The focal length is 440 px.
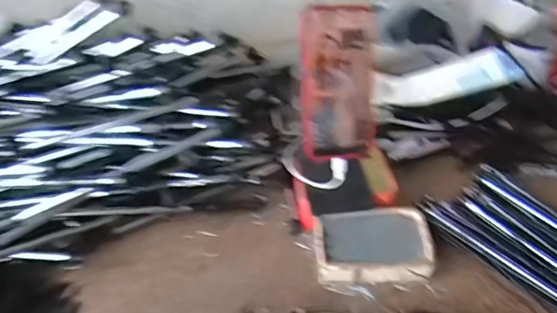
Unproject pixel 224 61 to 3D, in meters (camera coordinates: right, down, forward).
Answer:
(-0.089, -0.160, 0.790)

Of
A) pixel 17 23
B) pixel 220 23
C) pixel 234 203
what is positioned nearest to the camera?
pixel 234 203

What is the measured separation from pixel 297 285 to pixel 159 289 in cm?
15.6

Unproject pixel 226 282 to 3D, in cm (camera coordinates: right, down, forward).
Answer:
(-5.8, 14.5, 50.1)

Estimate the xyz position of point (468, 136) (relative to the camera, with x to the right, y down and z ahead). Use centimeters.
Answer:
(30.2, -3.1, 67.7)

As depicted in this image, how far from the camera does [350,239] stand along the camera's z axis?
0.536 metres

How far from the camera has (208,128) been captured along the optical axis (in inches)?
20.84

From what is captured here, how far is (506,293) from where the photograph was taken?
45.9cm

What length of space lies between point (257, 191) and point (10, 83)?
0.333 m

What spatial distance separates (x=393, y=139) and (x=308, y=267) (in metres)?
0.265

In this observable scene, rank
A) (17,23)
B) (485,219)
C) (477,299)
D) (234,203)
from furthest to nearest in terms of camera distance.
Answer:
1. (17,23)
2. (234,203)
3. (485,219)
4. (477,299)

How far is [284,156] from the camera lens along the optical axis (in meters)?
0.591

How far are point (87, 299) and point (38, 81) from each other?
0.286m

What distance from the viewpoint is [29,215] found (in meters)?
0.501

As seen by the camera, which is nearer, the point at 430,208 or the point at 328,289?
the point at 328,289

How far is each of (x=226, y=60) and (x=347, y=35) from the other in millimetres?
346

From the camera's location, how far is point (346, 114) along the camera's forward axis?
50.1 centimetres

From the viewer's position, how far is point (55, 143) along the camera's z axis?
21.37 inches

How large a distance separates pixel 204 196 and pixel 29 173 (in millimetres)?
188

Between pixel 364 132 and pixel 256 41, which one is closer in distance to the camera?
pixel 364 132

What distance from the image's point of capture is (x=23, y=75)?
60.9 centimetres

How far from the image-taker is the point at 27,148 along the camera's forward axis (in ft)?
1.754

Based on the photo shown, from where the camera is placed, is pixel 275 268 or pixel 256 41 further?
pixel 256 41
